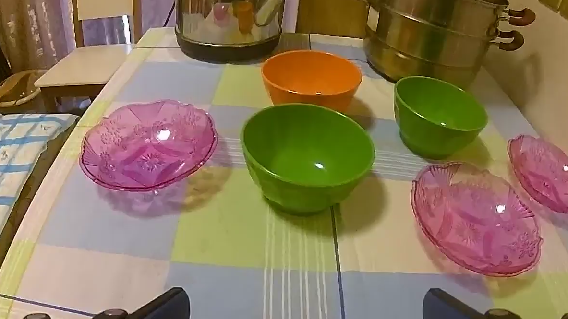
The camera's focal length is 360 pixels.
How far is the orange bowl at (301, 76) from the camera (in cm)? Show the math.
True span: about 14.5 cm
Opposite edges: (262, 73), (359, 84)
Apparent span = sqrt((359 - 262)^2 + (84 - 73)^2) = 98 px
Distance from the camera = focal length * true span / apparent span = 360 * 14.5 / 98 = 53.3 cm
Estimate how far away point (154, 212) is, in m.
0.385
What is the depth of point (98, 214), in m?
0.371
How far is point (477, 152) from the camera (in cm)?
54.4
